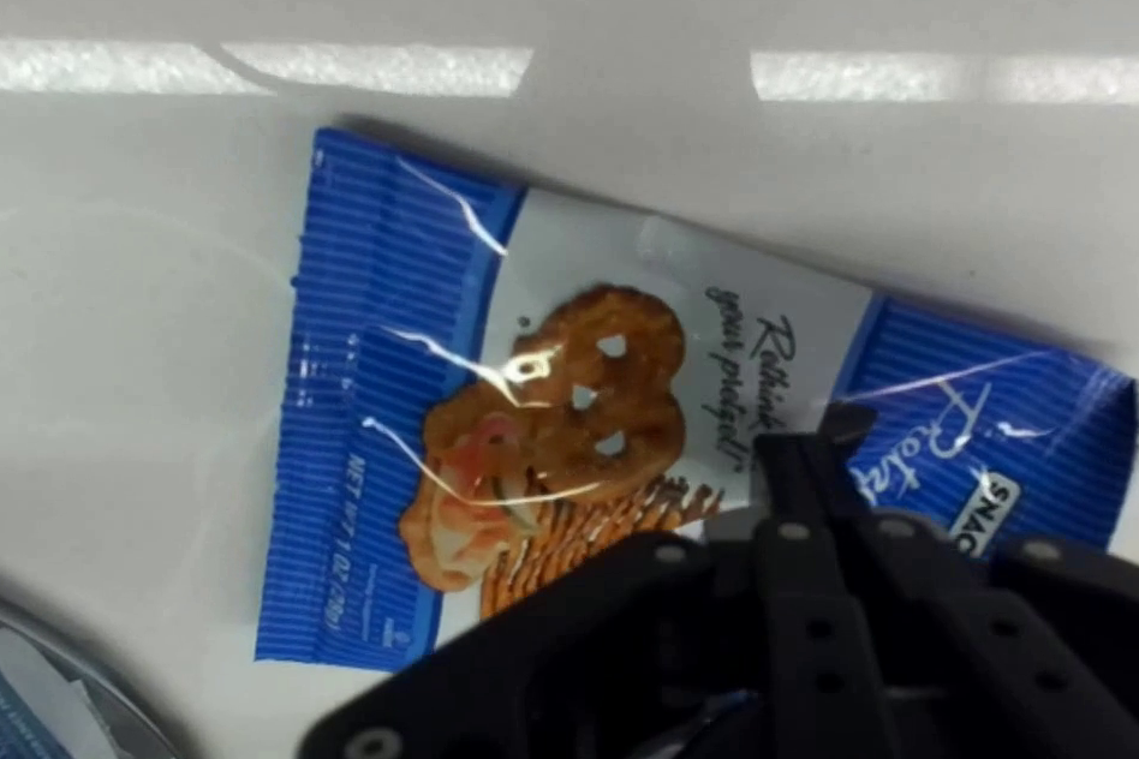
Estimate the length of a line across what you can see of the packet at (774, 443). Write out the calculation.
Actual size ≈ 17.9 cm
Edges: (286, 393), (1128, 480)
Apparent size = √((1128 − 286)² + (480 − 393)²) = 846 px
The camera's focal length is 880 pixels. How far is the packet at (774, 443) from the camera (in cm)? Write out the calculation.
Depth = focal length × actual size ÷ apparent size = 880 × 17.9 ÷ 846 = 18.6 cm
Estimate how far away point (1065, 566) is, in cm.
11.6
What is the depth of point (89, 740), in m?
0.20
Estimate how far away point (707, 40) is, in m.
0.16
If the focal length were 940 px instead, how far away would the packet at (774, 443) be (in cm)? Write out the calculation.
Depth = focal length × actual size ÷ apparent size = 940 × 17.9 ÷ 846 = 19.9 cm
